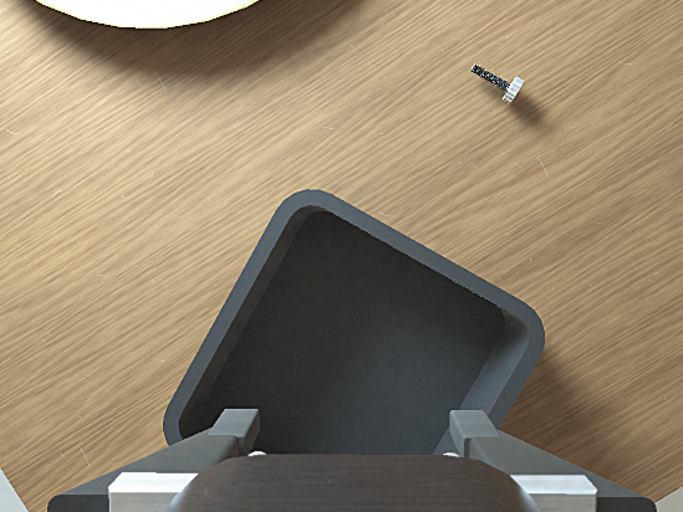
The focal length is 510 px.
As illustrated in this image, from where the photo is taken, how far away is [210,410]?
0.972 feet

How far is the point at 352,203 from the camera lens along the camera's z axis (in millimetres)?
293

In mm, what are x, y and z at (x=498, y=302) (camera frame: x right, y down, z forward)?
(75, 22, 241)

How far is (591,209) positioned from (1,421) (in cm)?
36.6

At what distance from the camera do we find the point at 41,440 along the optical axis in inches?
12.22

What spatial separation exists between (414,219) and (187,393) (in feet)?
0.50

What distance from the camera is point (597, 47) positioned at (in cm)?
28.1

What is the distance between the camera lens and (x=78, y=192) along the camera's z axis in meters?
0.30

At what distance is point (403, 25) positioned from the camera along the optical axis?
0.947 ft

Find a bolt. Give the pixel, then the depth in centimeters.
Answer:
(500, 82), 27.6 centimeters

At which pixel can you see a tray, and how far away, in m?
(355, 341), 0.292 m

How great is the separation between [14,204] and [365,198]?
0.674 ft

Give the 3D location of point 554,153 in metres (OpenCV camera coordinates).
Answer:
(0.120, -0.058, 0.284)

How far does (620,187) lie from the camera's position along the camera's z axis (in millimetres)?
282

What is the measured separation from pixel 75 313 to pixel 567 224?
0.951 ft

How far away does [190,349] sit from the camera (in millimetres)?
302
